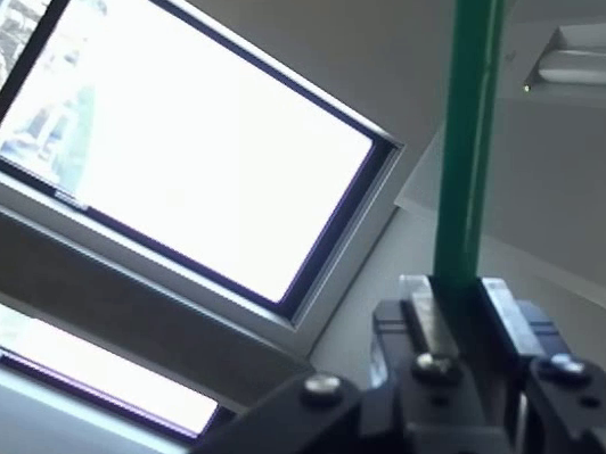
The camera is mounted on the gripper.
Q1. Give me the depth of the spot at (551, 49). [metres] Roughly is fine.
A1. The distance from the camera to the spot at (551, 49) is 2.21 metres.

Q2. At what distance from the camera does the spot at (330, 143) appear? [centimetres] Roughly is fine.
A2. From where the picture was taken, the spot at (330, 143) is about 374 centimetres away.

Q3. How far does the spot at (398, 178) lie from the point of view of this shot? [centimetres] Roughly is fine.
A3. The camera sees the spot at (398, 178) at a depth of 368 centimetres.

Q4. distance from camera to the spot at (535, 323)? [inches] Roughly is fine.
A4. Along the camera's viewing axis, the spot at (535, 323) is 6 inches out.

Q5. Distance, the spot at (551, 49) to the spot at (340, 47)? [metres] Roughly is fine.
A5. The direct distance between the spot at (551, 49) and the spot at (340, 47) works out to 1.40 metres.

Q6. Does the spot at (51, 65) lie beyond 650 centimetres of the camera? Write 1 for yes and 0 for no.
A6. 0

